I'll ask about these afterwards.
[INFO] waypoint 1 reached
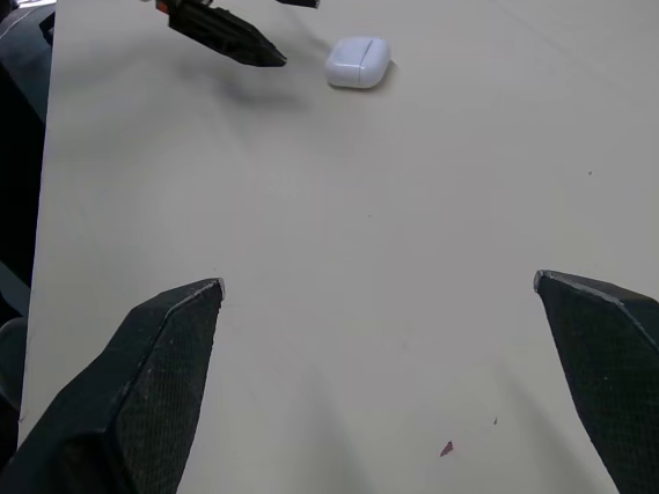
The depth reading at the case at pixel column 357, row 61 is 31.6 centimeters.
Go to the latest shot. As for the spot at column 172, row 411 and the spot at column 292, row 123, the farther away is the spot at column 292, row 123.
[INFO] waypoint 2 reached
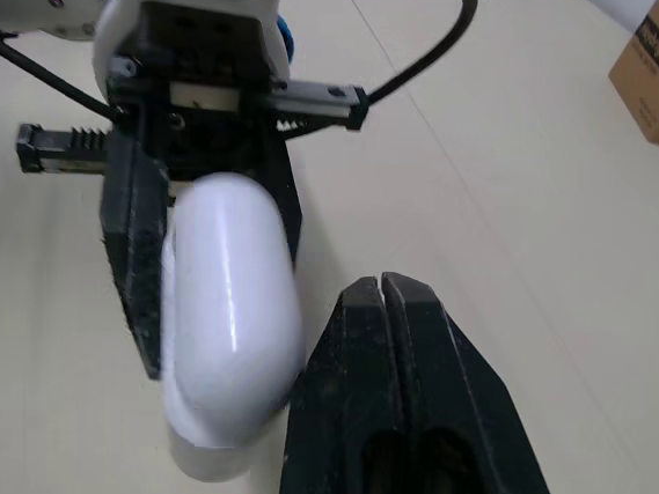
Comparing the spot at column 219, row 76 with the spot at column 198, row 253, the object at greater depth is the spot at column 219, row 76.
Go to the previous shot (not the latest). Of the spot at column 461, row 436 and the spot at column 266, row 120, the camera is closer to the spot at column 461, row 436.
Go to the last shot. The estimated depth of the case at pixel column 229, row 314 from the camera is 7.2 centimeters.
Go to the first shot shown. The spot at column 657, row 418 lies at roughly 6.3 centimeters from the camera.
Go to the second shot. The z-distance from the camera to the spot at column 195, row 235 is 8.3 centimeters.
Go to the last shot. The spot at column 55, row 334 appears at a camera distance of 22.4 centimeters.
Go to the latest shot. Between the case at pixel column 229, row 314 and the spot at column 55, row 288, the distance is 21.0 centimeters.
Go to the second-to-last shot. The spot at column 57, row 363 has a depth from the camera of 21.2 centimeters.
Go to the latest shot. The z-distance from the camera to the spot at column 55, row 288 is 23.9 centimeters.
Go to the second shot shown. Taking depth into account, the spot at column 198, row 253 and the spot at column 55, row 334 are 18.7 centimeters apart.
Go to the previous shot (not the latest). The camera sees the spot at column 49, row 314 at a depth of 23.0 centimeters.
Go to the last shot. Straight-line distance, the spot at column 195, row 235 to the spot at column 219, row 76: 6.5 centimeters.
